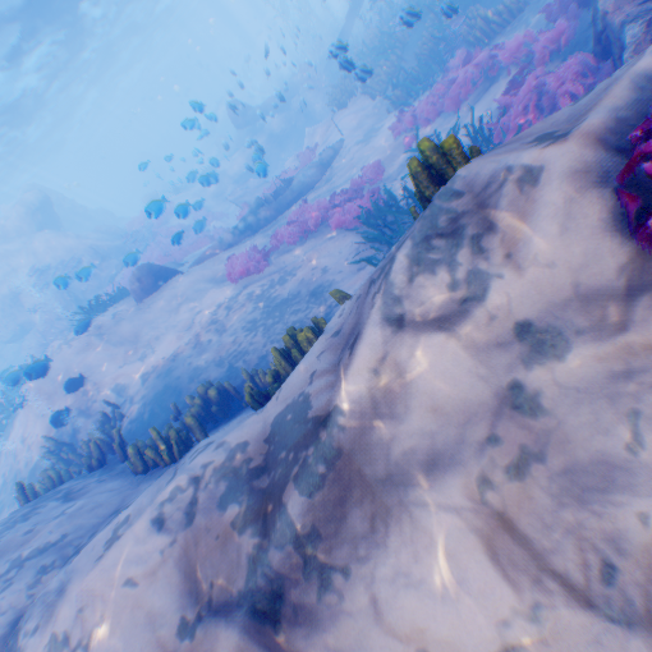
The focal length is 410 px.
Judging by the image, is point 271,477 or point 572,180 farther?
point 271,477

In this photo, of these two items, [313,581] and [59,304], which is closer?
[313,581]

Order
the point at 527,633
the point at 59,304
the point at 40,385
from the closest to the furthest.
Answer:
1. the point at 527,633
2. the point at 40,385
3. the point at 59,304

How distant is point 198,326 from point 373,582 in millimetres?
10020

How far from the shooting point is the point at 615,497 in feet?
6.30

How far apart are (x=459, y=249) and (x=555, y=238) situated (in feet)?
1.61

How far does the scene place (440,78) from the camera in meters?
14.5

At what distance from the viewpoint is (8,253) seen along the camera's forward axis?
25.5 metres

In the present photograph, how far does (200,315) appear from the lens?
462 inches

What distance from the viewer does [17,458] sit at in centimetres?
1229

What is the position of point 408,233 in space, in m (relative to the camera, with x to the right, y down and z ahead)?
(0.63, -0.71, 3.19)

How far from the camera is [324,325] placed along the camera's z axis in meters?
5.51

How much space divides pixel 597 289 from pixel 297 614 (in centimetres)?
239

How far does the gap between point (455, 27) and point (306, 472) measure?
53.1 feet

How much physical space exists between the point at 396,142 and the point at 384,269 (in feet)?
39.0

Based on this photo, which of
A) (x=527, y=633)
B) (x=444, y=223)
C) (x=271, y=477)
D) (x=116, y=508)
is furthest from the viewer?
(x=116, y=508)

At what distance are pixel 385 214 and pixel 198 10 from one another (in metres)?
69.8

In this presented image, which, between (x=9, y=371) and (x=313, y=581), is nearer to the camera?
(x=313, y=581)

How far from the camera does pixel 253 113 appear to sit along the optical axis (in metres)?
27.4

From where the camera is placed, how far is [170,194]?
33196mm

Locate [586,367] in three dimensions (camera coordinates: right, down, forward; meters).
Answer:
(1.27, 0.21, 2.07)

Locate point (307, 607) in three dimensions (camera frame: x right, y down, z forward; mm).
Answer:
(-109, 1595, 2279)

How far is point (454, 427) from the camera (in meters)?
2.24
